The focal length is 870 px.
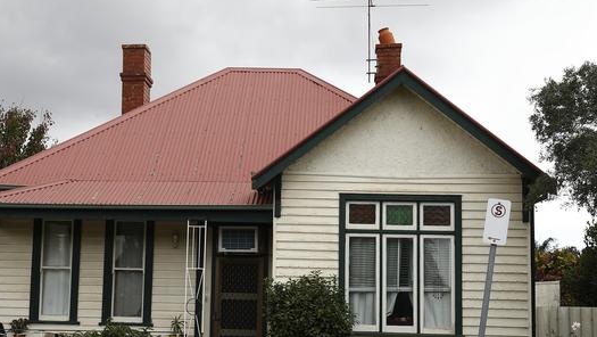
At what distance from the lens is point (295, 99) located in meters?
19.2

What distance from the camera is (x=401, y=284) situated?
46.0ft

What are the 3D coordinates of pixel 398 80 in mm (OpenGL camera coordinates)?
(1592, 1402, -13939)

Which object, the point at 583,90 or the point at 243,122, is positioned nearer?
the point at 583,90

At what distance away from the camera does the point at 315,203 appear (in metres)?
14.2

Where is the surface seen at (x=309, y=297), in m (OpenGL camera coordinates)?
(0.18, -1.99, -13.45)

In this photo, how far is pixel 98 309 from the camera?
51.8ft

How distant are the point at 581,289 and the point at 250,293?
33.3 ft

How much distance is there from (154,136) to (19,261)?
3733 mm

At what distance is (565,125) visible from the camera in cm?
1192

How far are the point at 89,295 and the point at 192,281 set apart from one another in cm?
194

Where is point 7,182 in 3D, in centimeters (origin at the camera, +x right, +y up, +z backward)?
(-551, -27, -1652)

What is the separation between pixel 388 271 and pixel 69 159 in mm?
7043

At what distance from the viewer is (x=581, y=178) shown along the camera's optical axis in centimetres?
1148

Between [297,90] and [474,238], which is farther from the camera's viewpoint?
[297,90]

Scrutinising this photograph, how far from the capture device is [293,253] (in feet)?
46.2

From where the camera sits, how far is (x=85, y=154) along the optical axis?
57.3 ft

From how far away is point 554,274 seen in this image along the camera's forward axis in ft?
93.7

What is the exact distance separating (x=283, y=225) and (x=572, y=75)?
5.03 meters

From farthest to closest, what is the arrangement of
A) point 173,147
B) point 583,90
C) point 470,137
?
1. point 173,147
2. point 470,137
3. point 583,90

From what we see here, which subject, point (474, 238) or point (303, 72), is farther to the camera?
point (303, 72)

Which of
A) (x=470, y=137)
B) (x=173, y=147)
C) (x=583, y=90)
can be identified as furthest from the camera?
(x=173, y=147)

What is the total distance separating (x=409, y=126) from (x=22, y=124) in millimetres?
14501
